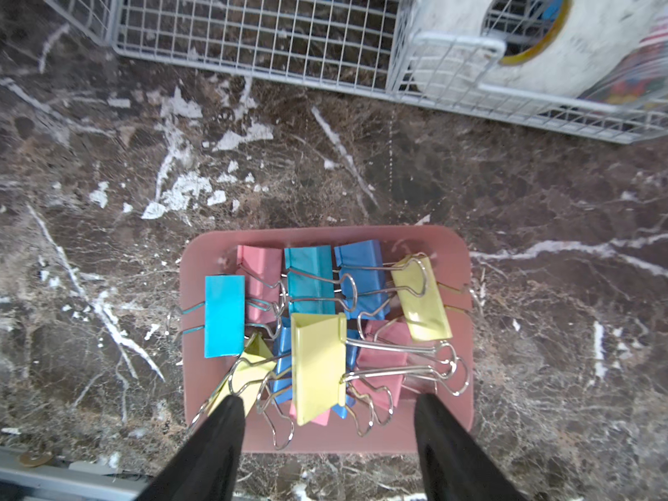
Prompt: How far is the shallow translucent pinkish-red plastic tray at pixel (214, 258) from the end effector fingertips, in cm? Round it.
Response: 13 centimetres

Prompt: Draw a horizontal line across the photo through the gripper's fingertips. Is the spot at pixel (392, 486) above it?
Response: No

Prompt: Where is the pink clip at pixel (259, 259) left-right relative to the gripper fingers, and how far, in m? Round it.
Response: Left by 0.05 metres

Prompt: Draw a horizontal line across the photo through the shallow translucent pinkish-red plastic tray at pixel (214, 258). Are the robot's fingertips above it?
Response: No

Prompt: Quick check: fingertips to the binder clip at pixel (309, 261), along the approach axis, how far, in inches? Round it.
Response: 4 inches

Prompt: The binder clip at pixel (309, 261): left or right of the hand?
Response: Left

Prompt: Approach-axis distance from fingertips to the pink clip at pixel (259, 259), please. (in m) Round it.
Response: 0.11 metres

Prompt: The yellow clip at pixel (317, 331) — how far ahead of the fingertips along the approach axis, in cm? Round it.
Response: 6 centimetres

